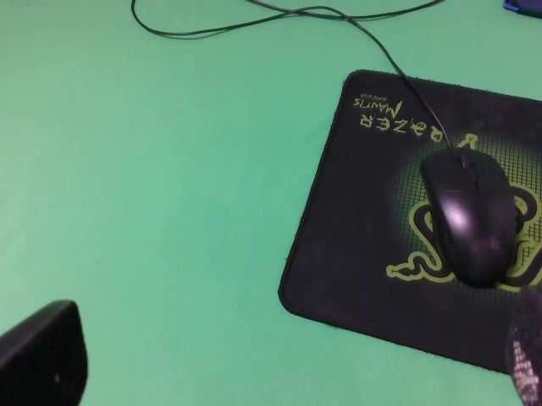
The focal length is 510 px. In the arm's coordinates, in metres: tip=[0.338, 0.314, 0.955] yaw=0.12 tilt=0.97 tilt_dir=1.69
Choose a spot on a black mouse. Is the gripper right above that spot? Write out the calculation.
Black mouse: pixel (467, 185)
Spot straight below the gripper: below the image
Offset right in the image: about 0.136 m
Offset up in the image: about 0.171 m
Image right, in the arm's axes = (cos(yaw), sin(yaw)) = (cos(0.12), sin(0.12)) = (0.993, 0.120)
Image up, in the arm's axes = (-sin(yaw), cos(yaw)) = (-0.120, 0.993)
Move = offset right * image right + offset up * image up = 0.136 * (0.993, 0.120) + 0.171 * (-0.120, 0.993) = (0.115, 0.186) m
Target = tip + move = (0.338, 0.314) + (0.115, 0.186) = (0.453, 0.500) m
Distance to move = sqrt(0.115^2 + 0.186^2) = 0.219 m
Lined up (within 0.02 m)? 0.219 >= 0.02, so no
